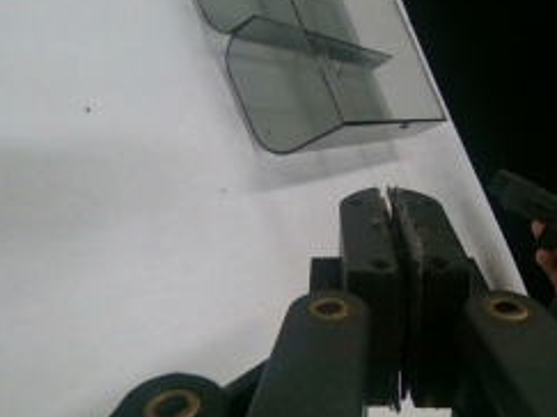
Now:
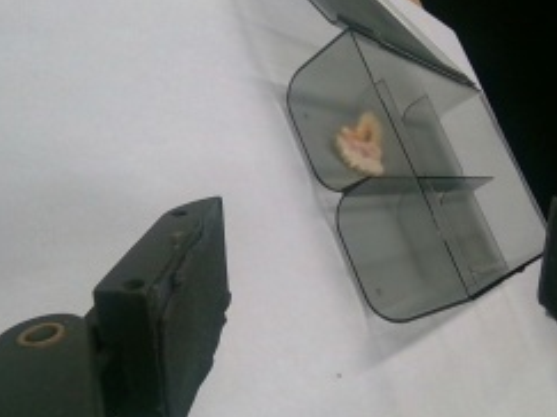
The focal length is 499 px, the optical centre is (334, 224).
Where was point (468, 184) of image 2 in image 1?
[366, 57]
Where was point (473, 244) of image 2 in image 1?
[370, 116]
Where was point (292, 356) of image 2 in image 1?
[176, 163]
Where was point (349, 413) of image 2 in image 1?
[233, 221]
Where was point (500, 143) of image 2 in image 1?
[401, 24]
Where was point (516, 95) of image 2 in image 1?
[440, 11]
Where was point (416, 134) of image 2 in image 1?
[317, 7]
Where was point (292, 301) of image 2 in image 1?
[177, 120]
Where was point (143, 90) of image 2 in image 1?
out of view
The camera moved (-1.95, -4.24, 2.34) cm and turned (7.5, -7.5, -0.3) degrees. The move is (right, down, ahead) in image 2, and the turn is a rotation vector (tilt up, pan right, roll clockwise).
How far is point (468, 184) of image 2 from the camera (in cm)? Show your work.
In image 1: (366, 57)
Lens distortion: small
Without the rotation = (366, 57) rotated by (-7.5, 7.5, 0.3) degrees = (431, 125)
Disparity in y = 125 - 184 = -59 px
Pixels from centre = 125 - 224 = -99 px
Depth = (focal length * move down - pixels from centre * move ahead) / disparity = (499 * (-4.24) - (-99) * 2.34) / (-59) = (-2115.76 - (-231.66)) / (-59) = -1884.1 / (-59) = 31.9 cm
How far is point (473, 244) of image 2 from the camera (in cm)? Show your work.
In image 1: (370, 116)
Lens distortion: small
Without the rotation = (370, 116) rotated by (-7.5, 7.5, 0.3) degrees = (436, 182)
Disparity in y = 182 - 244 = -62 px
Pixels from centre = 182 - 224 = -42 px
Depth = (focal length * move down - pixels from centre * move ahead) / disparity = (499 * (-4.24) - (-42) * 2.34) / (-62) = (-2115.76 - (-98.28)) / (-62) = -2017.48 / (-62) = 32.5 cm
